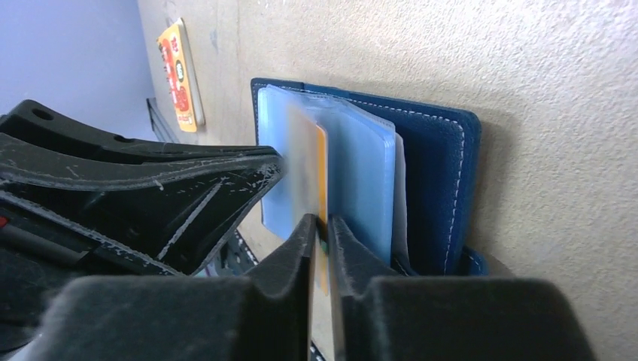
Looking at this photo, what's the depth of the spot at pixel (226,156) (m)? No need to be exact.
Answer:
0.17 meters
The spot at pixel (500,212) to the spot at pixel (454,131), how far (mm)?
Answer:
28 millimeters
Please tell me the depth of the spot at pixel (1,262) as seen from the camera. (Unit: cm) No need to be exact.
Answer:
12 centimeters
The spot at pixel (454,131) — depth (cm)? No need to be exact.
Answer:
10 centimeters
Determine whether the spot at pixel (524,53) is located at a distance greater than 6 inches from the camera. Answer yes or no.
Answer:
no
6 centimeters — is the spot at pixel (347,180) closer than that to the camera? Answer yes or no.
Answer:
no
